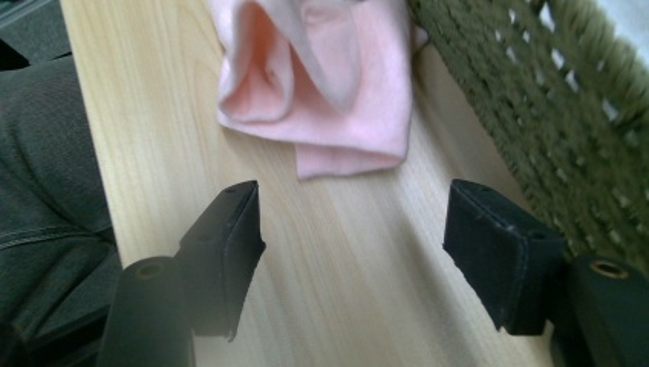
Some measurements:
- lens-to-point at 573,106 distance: 4 in
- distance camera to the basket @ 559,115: 4 in
